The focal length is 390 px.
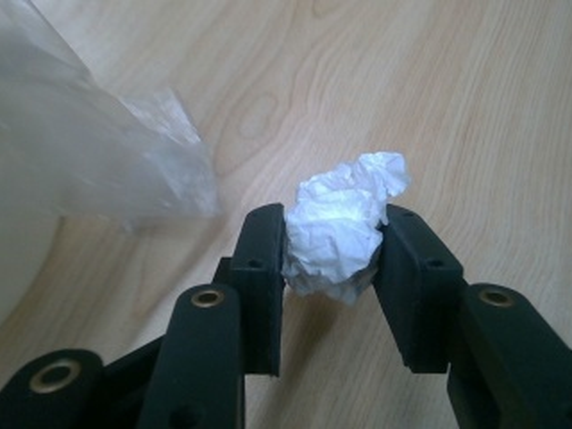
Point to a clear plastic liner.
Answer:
(133, 161)

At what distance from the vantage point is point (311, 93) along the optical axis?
169 mm

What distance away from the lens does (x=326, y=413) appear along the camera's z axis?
118mm

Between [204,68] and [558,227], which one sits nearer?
[558,227]

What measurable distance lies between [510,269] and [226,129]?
120 mm

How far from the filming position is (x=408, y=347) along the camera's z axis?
78 mm

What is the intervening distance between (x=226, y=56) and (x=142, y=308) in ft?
0.381

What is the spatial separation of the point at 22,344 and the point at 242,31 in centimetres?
15.6

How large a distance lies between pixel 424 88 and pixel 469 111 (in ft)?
0.071

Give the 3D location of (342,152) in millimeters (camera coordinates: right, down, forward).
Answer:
(23, -25, 156)

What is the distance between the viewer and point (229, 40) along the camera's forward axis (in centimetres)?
18.2

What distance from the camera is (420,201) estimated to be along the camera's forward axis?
14.7cm

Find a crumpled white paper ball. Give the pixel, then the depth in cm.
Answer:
(344, 222), 9.2 cm

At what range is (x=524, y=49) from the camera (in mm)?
181

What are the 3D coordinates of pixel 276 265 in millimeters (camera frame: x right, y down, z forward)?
(-2, 10, 76)

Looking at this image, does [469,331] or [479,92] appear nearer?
[469,331]

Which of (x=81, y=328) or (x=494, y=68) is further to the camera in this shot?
(x=494, y=68)

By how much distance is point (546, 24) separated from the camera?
188mm

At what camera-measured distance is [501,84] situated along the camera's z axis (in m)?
0.172
